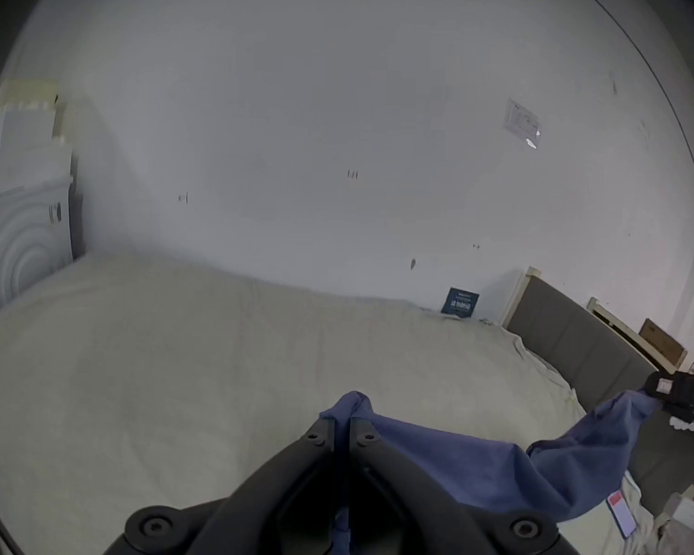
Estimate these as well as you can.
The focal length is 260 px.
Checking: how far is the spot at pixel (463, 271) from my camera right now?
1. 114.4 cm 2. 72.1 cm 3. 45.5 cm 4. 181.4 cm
1

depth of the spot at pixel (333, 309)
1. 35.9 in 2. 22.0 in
1

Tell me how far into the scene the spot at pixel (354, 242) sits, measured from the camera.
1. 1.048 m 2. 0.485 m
1

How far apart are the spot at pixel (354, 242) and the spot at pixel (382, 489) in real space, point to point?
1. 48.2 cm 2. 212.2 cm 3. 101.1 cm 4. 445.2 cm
3

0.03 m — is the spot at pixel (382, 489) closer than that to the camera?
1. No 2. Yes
1

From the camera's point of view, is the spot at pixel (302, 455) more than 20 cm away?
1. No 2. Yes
1

